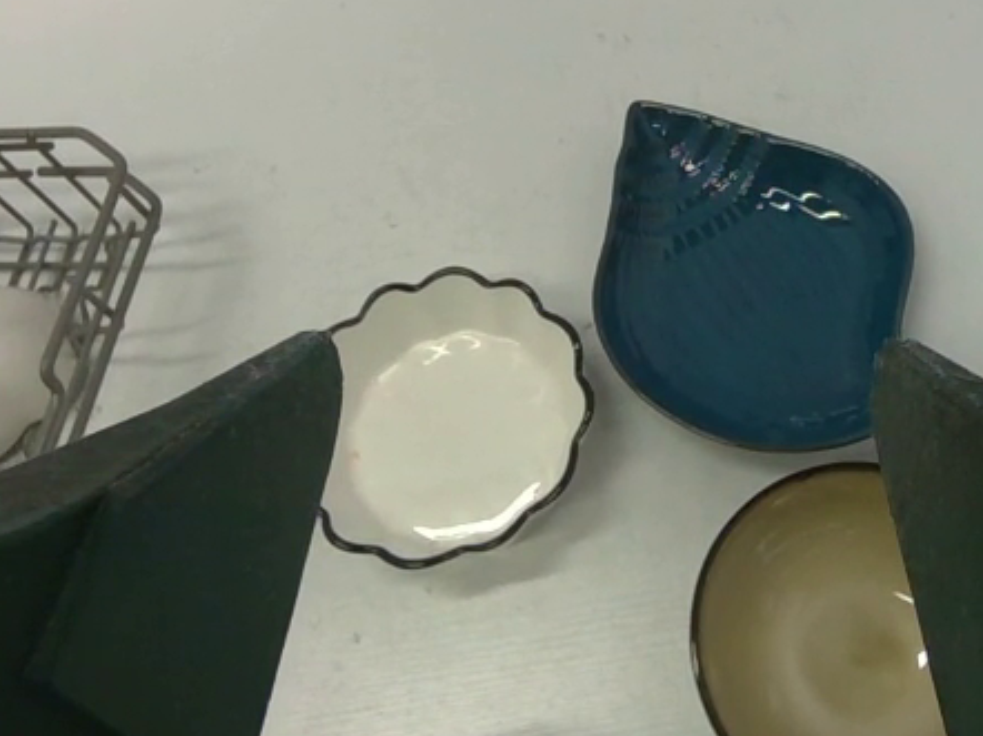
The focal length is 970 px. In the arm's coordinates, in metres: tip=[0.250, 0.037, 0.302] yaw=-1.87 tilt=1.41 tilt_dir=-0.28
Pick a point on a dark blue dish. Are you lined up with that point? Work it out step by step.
Dark blue dish: at (755, 274)
Where the gripper would land if lowered straight down: (691, 618)
Error right in the image: about 0.036 m
Error up in the image: about 0.169 m
Image right, in the arm's axes = (cos(yaw), sin(yaw)) = (cos(-1.87), sin(-1.87)) = (-0.295, -0.956)
Image up, in the arm's axes = (-sin(yaw), cos(yaw)) = (0.956, -0.295)
Move = error right * image right + error up * image up = 0.036 * (-0.295, -0.956) + 0.169 * (0.956, -0.295) = (0.151, -0.084) m
Goal = tip + move = (0.250, 0.037) + (0.151, -0.084) = (0.401, -0.047) m
Length of the move = sqrt(0.151^2 + (-0.084)^2) = 0.173 m
Lined up (within 0.02 m)? 0.173 >= 0.02, so no
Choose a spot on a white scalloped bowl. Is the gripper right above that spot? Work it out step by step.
White scalloped bowl: at (454, 421)
Where the gripper would land if lowered straight down: (691, 618)
Error right in the image: about -0.114 m
Error up in the image: about 0.103 m
Image right, in the arm's axes = (cos(yaw), sin(yaw)) = (cos(-1.87), sin(-1.87)) = (-0.295, -0.956)
Image up, in the arm's axes = (-sin(yaw), cos(yaw)) = (0.956, -0.295)
Move = error right * image right + error up * image up = -0.114 * (-0.295, -0.956) + 0.103 * (0.956, -0.295) = (0.132, 0.079) m
Goal = tip + move = (0.250, 0.037) + (0.132, 0.079) = (0.382, 0.116) m
Length of the move = sqrt(0.132^2 + 0.079^2) = 0.154 m
Lined up (within 0.02 m)? 0.154 >= 0.02, so no
